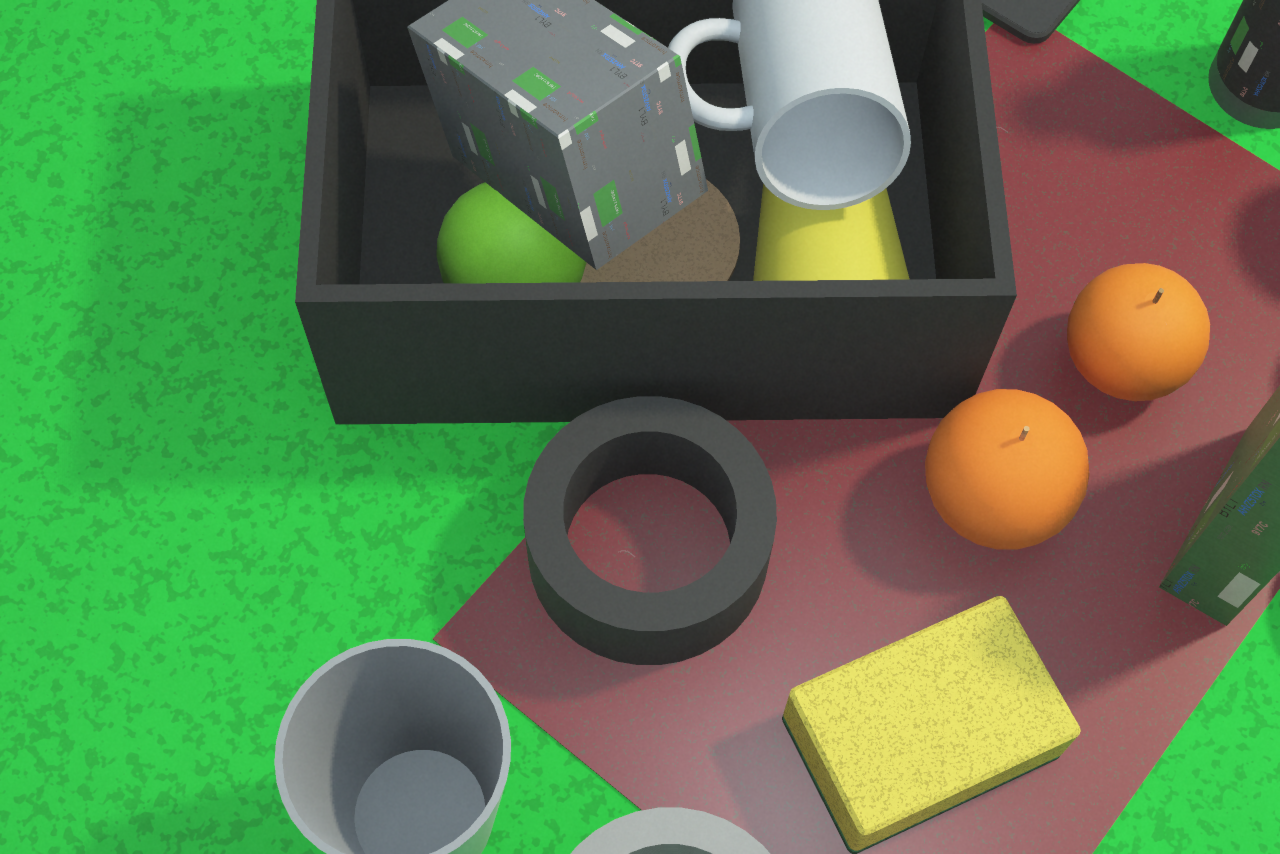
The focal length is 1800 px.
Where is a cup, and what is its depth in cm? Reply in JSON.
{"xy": [394, 752], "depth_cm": 78.1}
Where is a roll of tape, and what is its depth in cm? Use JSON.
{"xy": [662, 451], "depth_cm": 82.0}
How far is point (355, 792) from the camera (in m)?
0.772
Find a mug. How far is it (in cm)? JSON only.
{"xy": [801, 66], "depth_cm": 77.2}
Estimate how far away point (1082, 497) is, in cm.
79.8
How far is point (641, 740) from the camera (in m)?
0.791
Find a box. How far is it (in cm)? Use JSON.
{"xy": [564, 116], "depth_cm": 73.1}
